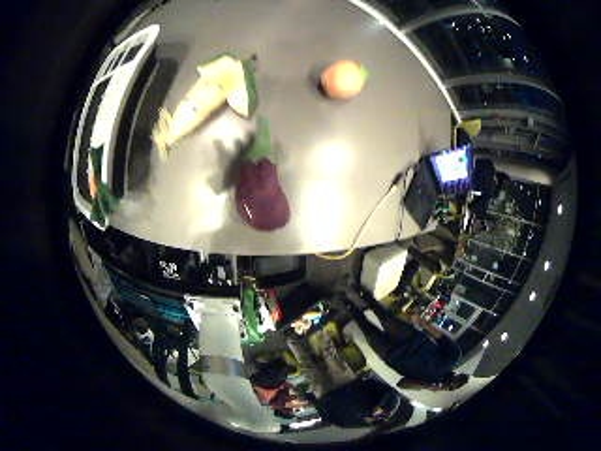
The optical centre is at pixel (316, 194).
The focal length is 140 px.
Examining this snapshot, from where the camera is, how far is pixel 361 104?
362mm

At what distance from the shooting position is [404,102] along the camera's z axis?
0.453 meters

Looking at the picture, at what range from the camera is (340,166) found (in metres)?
0.362

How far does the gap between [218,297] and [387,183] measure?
579 millimetres

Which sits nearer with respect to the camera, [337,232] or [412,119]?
[337,232]

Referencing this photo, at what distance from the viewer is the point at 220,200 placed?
249mm

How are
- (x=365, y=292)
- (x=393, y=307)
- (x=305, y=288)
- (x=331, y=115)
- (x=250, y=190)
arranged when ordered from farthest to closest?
1. (x=393, y=307)
2. (x=365, y=292)
3. (x=305, y=288)
4. (x=331, y=115)
5. (x=250, y=190)

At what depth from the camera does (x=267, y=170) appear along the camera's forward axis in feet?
0.734

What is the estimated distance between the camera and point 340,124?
1.125 ft

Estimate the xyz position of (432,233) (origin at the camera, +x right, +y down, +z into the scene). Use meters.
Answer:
(1.245, 0.495, 1.229)

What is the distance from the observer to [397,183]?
46.4 cm

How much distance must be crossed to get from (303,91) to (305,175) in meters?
0.198

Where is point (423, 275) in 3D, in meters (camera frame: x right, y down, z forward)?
(2.126, 1.760, 2.138)

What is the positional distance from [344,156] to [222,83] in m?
0.314

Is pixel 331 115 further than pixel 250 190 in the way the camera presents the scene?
Yes

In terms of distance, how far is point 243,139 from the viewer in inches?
9.90

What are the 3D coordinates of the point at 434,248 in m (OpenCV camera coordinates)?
(1.205, 0.628, 1.126)

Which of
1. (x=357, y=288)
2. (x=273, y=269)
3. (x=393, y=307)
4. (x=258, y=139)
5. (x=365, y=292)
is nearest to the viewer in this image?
(x=258, y=139)

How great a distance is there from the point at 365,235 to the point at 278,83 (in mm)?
498

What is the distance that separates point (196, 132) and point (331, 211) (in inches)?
14.18

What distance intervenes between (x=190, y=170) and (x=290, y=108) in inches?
9.59

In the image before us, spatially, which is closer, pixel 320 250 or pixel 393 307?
pixel 320 250

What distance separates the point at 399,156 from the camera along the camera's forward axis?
0.471 m
